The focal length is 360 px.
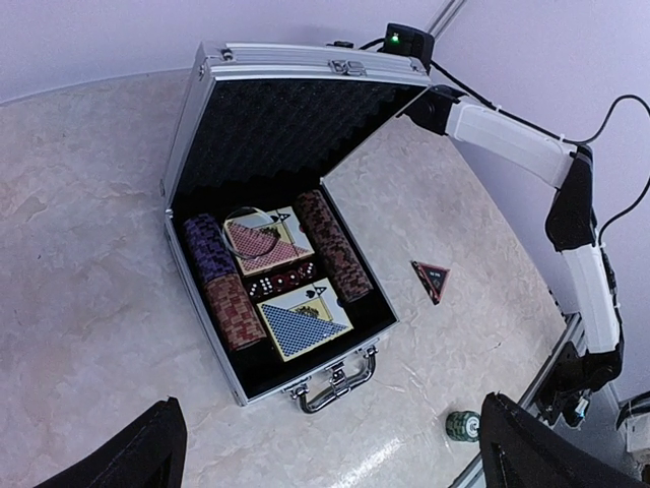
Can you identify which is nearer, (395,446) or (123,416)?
(123,416)

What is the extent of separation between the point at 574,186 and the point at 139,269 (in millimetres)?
513

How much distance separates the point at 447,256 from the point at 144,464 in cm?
53.5

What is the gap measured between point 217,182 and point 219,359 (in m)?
0.181

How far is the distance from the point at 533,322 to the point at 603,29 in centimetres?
58.8

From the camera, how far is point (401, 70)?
0.891ft

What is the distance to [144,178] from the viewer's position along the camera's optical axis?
38.6 cm

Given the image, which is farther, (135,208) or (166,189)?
(135,208)

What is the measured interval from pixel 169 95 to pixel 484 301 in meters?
0.584

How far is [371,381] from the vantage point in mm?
391

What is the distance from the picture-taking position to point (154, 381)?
0.294 metres

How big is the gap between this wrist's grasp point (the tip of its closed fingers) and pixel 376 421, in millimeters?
316

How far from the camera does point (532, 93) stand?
627mm

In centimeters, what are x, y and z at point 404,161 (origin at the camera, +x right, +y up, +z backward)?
(14.1, 14.9, -62.2)

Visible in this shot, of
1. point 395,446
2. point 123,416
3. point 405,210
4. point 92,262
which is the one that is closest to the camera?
point 123,416

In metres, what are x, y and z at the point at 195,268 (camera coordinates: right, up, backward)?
(-0.128, -0.024, -0.337)

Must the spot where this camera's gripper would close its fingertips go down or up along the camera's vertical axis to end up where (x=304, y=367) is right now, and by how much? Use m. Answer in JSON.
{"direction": "down", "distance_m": 0.069}

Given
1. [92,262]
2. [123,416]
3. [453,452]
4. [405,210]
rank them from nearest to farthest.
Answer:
1. [123,416]
2. [92,262]
3. [453,452]
4. [405,210]

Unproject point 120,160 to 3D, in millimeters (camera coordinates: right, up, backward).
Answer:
(-252, 103, -382)

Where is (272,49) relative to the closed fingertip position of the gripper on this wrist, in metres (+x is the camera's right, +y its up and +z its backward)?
(-0.035, 0.174, -0.109)

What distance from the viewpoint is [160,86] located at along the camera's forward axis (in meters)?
0.462

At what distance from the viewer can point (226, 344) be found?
1.033ft

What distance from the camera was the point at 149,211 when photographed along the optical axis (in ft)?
1.218

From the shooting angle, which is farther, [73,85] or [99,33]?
[73,85]

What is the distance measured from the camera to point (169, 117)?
443mm

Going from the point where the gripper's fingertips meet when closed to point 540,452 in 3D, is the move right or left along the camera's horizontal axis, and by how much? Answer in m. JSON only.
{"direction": "right", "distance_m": 0.046}

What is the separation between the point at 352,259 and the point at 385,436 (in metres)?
0.207
